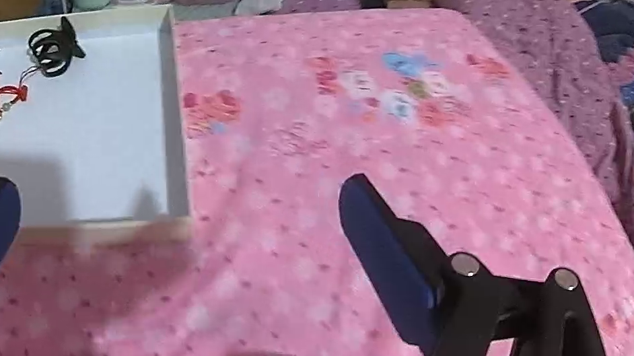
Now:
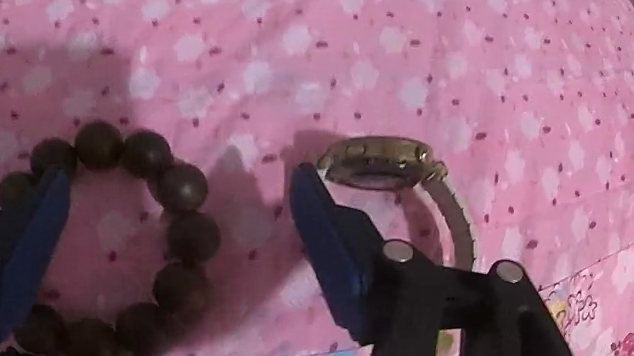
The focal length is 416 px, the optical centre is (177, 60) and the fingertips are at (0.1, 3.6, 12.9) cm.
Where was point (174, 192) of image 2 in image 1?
out of view
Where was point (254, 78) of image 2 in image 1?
[195, 320]
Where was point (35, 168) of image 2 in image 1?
out of view
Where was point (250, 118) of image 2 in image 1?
[194, 350]
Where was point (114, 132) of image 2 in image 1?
out of view
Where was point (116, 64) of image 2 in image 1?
[94, 314]
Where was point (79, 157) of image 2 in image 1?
out of view
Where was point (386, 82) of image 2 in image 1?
[298, 306]
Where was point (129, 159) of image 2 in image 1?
out of view
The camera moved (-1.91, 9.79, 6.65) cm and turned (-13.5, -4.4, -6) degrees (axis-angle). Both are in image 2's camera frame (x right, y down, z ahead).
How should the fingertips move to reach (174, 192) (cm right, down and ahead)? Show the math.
In image 1: out of view, so can't triangulate
Depth by eye ~ 14.5 cm
Right of the camera ~ -0.1 cm
Down from the camera ~ 4.8 cm
Offset = (right, down, depth) - fingertips = (-0.1, 4.8, 14.5) - (0.1, 3.6, 12.9) = (-0.2, 1.2, 1.6) cm
Between the fingers? maybe
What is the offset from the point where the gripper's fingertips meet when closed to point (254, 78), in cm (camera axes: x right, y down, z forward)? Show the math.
In image 1: (195, 320)
Lens distortion: too large to triangulate
Depth by eye ~ 18.6 cm
Right of the camera = (x - centre x) * depth / focal length = (254 - 177) * 18.6 / 416 = 3.4 cm
Down from the camera = (y - centre y) * depth / focal length = (78 - 60) * 18.6 / 416 = 0.8 cm
Offset = (right, down, depth) - fingertips = (3.4, 0.8, 18.6) - (0.1, 3.6, 12.9) = (3.3, -2.8, 5.7) cm
Between the fingers? no
